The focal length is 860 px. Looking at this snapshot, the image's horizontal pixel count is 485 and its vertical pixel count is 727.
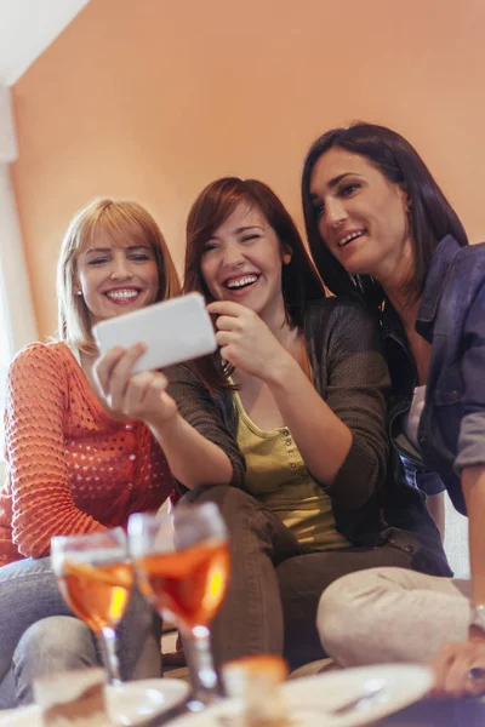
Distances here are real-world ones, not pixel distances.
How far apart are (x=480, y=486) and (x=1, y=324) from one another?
276 cm

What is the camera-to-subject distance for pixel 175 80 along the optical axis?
310cm

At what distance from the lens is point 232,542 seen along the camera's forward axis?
3.69ft

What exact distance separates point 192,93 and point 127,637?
2295mm

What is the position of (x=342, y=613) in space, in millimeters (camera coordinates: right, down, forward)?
(121, 303, 1037)

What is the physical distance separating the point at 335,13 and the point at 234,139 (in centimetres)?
53

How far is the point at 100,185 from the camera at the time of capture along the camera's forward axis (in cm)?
335

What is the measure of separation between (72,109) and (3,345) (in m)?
0.99

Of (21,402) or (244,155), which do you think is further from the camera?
(244,155)

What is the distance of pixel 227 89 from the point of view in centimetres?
293

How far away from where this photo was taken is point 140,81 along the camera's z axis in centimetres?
321

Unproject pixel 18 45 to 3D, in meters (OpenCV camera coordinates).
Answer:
(-0.88, -1.25, 3.38)

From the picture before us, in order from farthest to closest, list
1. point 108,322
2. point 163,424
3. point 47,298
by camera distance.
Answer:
1. point 47,298
2. point 163,424
3. point 108,322

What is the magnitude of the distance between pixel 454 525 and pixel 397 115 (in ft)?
4.20

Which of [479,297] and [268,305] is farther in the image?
[268,305]

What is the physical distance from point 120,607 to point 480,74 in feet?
6.64

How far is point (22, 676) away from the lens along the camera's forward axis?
3.75 feet

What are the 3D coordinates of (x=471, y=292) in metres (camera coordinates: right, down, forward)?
(0.33, -0.10, 1.23)

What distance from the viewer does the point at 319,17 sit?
8.68 feet

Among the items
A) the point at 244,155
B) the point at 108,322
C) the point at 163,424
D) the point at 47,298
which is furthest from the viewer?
the point at 47,298

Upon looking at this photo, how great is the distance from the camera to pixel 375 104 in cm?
253

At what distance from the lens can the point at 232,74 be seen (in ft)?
9.55

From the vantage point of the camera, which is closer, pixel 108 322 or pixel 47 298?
pixel 108 322
